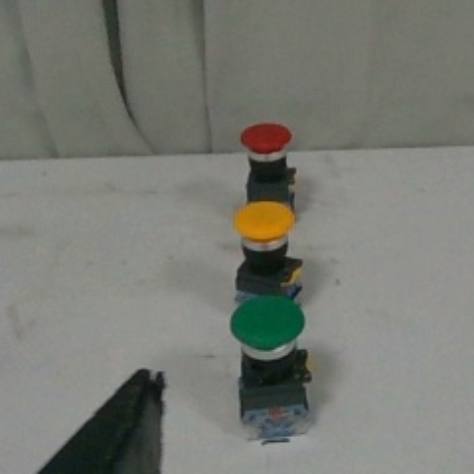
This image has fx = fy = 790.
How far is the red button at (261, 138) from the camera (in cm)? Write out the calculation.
Real size: about 3.7 cm
Opposite edges: (241, 138), (291, 138)
Size in pixels = 291 - 241 = 50 px
Distance = focal length * real size / size in pixels = 790 * 3.7 / 50 = 58.5 cm
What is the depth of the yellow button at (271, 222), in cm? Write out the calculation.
Real size: about 3.6 cm
Opposite edges: (236, 222), (293, 222)
Size in pixels = 293 - 236 = 57 px
Distance = focal length * real size / size in pixels = 790 * 3.6 / 57 = 49.9 cm
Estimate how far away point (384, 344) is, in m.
0.49
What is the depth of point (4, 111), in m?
0.68
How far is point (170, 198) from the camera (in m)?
0.65
